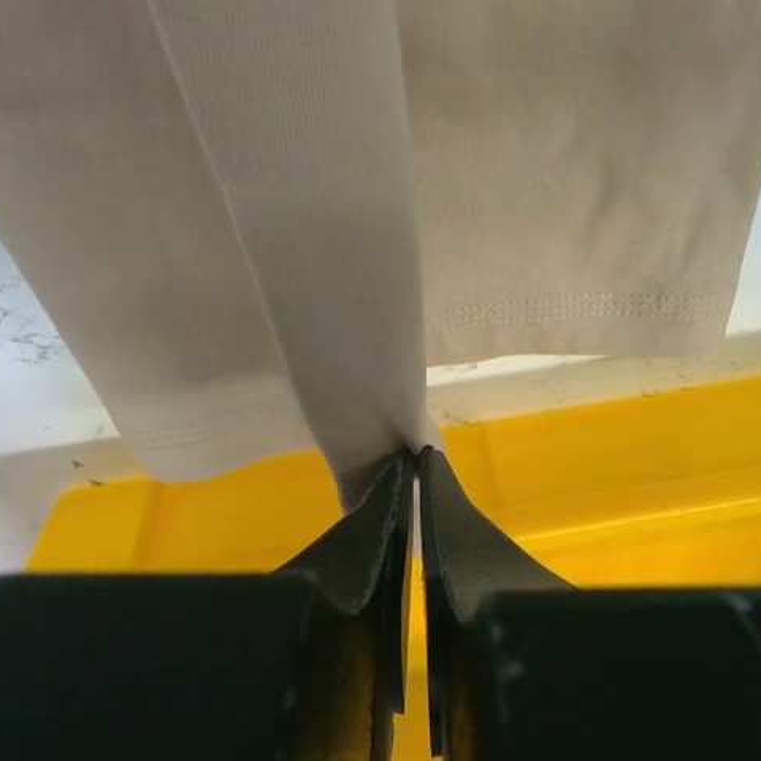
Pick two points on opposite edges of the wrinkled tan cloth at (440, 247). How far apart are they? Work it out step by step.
Actual span ≈ 21.6 cm
Edges: (8, 247), (742, 247)
Span in the image = 742 - 8 = 734 px
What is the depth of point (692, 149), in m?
0.17
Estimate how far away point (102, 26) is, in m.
0.14
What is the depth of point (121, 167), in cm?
16.0
